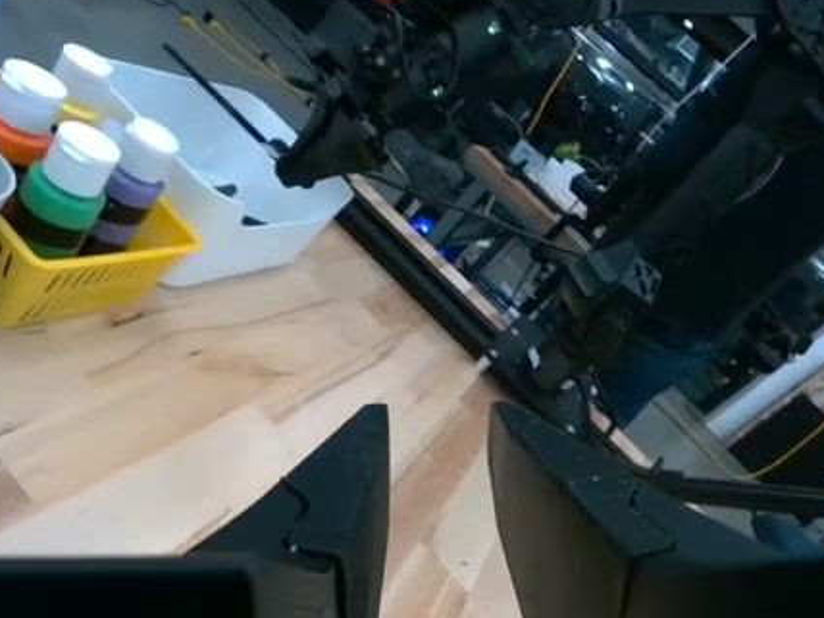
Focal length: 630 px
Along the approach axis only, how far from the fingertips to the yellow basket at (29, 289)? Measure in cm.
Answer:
About 17.1 cm.
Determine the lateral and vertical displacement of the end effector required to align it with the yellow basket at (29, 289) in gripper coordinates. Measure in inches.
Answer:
It's 6.8 in left and 1.0 in down in the gripper's frame.
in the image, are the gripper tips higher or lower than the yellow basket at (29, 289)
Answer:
In the image, the gripper tips appear lower than the yellow basket at (29, 289).
